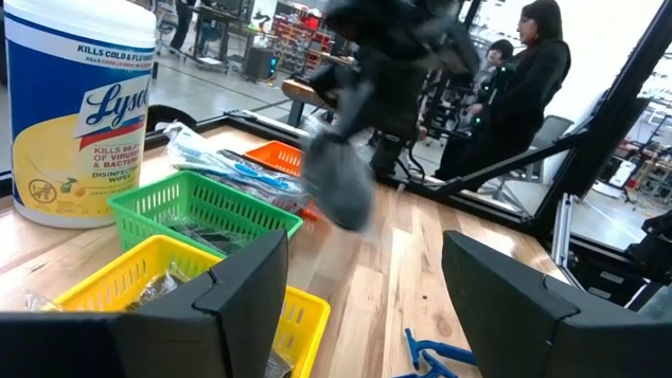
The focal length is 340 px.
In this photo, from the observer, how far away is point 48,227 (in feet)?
1.084

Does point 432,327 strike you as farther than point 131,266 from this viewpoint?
Yes

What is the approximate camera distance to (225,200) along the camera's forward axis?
0.395 metres

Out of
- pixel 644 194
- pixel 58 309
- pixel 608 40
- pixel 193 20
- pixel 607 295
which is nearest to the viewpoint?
pixel 58 309

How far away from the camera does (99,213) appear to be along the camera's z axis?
0.340 metres

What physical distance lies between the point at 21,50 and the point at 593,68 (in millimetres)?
3698

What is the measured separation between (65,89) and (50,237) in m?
0.142

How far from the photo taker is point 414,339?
0.342m

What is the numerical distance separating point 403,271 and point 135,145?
34.8 centimetres

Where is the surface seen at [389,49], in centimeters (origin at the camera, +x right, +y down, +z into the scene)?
(4.7, -12.3, 30.3)

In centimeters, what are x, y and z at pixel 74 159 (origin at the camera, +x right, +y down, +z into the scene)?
(-23.4, -2.7, 30.6)

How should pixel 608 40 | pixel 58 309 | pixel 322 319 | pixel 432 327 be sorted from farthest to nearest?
pixel 608 40 > pixel 432 327 > pixel 322 319 > pixel 58 309

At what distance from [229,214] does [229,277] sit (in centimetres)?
33.8

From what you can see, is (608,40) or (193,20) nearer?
(608,40)

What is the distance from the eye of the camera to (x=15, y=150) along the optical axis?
301 mm

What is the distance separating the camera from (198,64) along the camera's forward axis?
4.180m

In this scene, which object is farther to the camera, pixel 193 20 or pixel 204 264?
pixel 193 20

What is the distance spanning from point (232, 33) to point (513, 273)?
14.634 ft

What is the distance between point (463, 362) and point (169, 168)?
46.7 cm

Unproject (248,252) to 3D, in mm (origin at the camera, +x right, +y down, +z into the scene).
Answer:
(-22, 16, 87)

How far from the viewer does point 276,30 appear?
12.892ft

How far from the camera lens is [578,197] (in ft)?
2.362

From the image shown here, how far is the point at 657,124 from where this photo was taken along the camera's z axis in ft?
10.637
